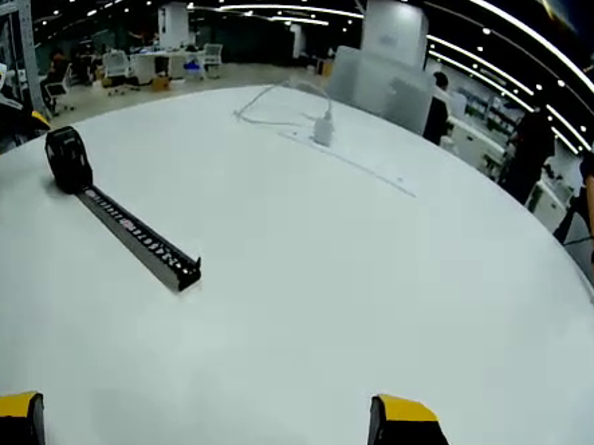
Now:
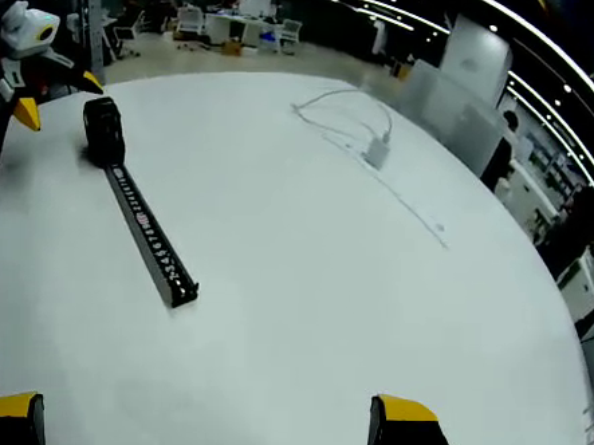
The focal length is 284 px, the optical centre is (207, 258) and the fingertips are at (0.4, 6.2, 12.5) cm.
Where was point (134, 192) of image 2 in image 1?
[112, 204]
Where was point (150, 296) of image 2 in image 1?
[151, 285]
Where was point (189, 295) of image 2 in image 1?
[193, 274]
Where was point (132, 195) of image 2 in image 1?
[110, 207]
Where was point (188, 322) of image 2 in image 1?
[195, 300]
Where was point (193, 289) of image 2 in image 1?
[195, 267]
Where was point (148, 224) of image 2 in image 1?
[133, 226]
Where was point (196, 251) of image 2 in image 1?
[186, 239]
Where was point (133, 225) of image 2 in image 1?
[118, 231]
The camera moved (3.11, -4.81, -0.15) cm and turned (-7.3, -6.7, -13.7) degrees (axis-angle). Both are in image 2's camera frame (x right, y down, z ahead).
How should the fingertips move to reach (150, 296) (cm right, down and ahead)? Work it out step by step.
In image 1: (151, 285)
Lens distortion: small
Without the rotation = (151, 285) rotated by (7.3, 6.7, 13.7) degrees = (184, 239)
Disparity in y = 239 - 296 = -57 px
Pixels from centre = 239 - 258 = -19 px
Depth = (focal length · move down - pixels from centre · move ahead) / disparity = (284 · (-4.81) - (-19) · (-0.15)) / (-57) = (-1366.04 - 2.85) / (-57) = -1368.89 / (-57) = 24.0 cm
Right of the camera = (x - centre x) · depth / focal length = (150 - 207) · 24.0 / 284 = -4.8 cm
Down from the camera = (y - centre y) · depth / focal length = (296 - 258) · 24.0 / 284 = 3.2 cm
Offset = (right, down, depth) - fingertips = (-4.8, 3.2, 24.0) - (0.4, 6.2, 12.5) = (-5.2, -3.0, 11.5) cm
Between the fingers? no
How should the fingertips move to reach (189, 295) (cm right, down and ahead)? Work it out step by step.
In image 1: (193, 274)
Lens distortion: small
Without the rotation = (193, 274) rotated by (7.3, 6.7, 13.7) degrees = (227, 238)
Disparity in y = 238 - 295 = -57 px
Pixels from centre = 238 - 258 = -20 px
Depth = (focal length · move down - pixels from centre · move ahead) / disparity = (284 · (-4.81) - (-20) · (-0.15)) / (-57) = (-1366.04 - 3) / (-57) = -1369.04 / (-57) = 24.0 cm
Right of the camera = (x - centre x) · depth / focal length = (189 - 207) · 24.0 / 284 = -1.5 cm
Down from the camera = (y - centre y) · depth / focal length = (295 - 258) · 24.0 / 284 = 3.1 cm
Offset = (right, down, depth) - fingertips = (-1.5, 3.1, 24.0) - (0.4, 6.2, 12.5) = (-1.9, -3.1, 11.5) cm
Between the fingers? no
